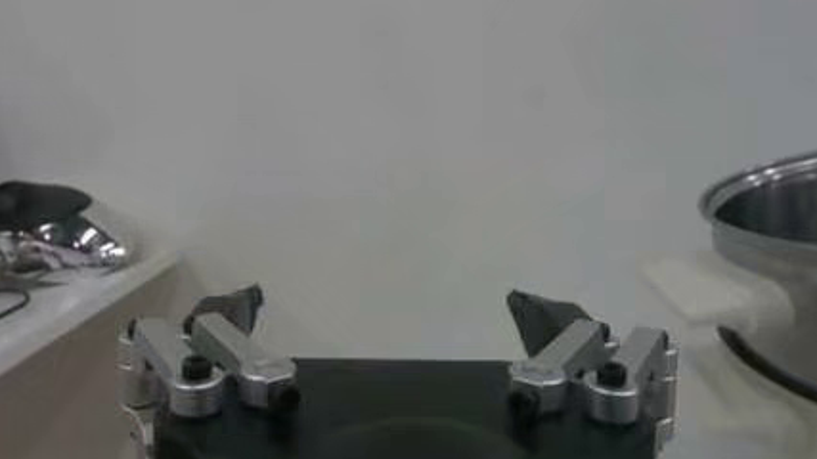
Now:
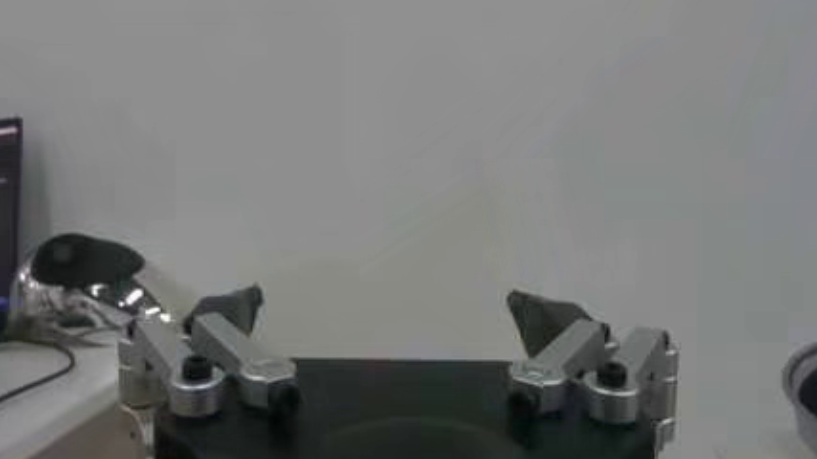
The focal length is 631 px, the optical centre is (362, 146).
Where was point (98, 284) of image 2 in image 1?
[46, 224]
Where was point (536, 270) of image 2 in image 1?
[479, 162]
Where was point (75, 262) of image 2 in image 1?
[20, 208]
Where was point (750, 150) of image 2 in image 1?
[671, 21]
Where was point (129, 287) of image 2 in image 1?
[81, 227]
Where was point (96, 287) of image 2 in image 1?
[45, 228]
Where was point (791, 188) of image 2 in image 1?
[710, 54]
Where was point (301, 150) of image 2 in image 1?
[237, 71]
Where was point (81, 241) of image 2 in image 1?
[24, 188]
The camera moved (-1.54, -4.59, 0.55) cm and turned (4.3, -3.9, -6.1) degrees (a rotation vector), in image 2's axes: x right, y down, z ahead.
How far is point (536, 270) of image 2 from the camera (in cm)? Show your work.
Same point in image 1: (479, 162)
Lens distortion: small
Corrected for the turn = (479, 162) rotated by (-4.3, 3.9, 6.1) degrees = (520, 225)
Disparity in y = 225 − 270 = -45 px
Pixels from centre = 225 − 146 = 79 px
Depth = (focal length × move down − pixels from centre × move ahead) / disparity = (631 × (-4.59) − 79 × 0.55) / (-45) = (-2896.29 − 43.45) / (-45) = -2939.74 / (-45) = 65.3 cm
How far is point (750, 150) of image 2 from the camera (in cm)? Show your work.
Same point in image 1: (671, 21)
Lens distortion: small
Corrected for the turn = (671, 21) rotated by (-4.3, 3.9, 6.1) degrees = (732, 102)
Disparity in y = 102 − 150 = -48 px
Pixels from centre = 102 − 146 = -44 px
Depth = (focal length × move down − pixels from centre × move ahead) / disparity = (631 × (-4.59) − (-44) × 0.55) / (-48) = (-2896.29 − (-24.2)) / (-48) = -2872.09 / (-48) = 59.8 cm
